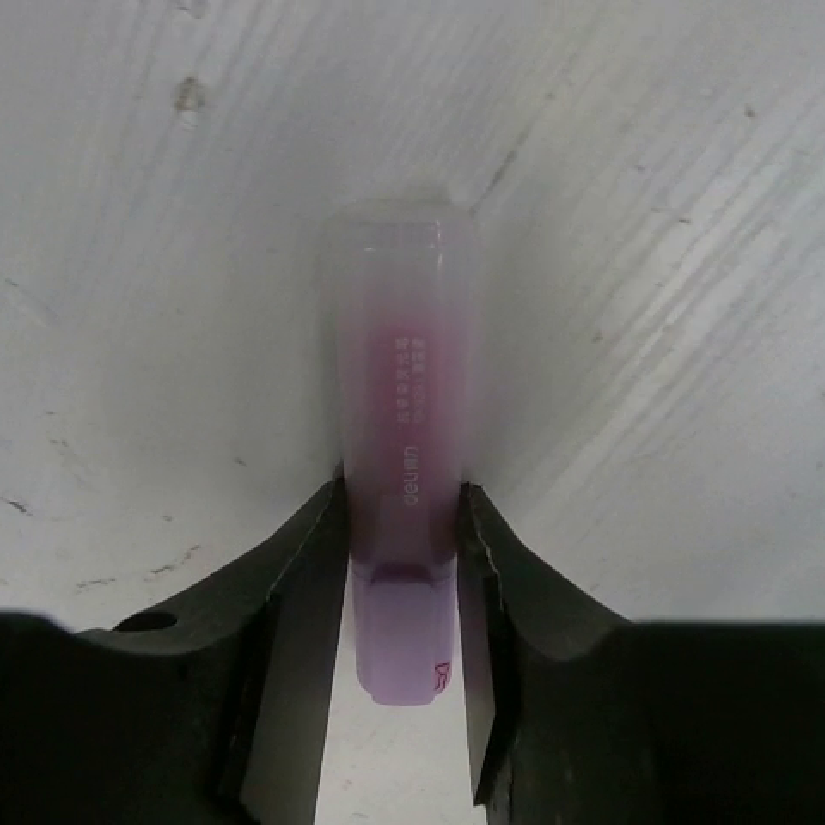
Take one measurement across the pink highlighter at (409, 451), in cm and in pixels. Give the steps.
True size ≈ 2.4 cm
Edges: (342, 451), (463, 451)
Size in pixels = 463 - 342 = 121 px
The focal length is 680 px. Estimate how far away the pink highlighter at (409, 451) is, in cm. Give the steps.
Distance = focal length · true size / size in pixels = 680 · 2.4 / 121 = 13.5 cm
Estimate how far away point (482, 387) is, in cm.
13.4
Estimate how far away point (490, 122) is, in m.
0.109
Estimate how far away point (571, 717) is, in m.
0.046
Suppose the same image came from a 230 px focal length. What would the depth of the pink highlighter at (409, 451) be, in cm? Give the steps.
Distance = focal length · true size / size in pixels = 230 · 2.4 / 121 = 4.6 cm
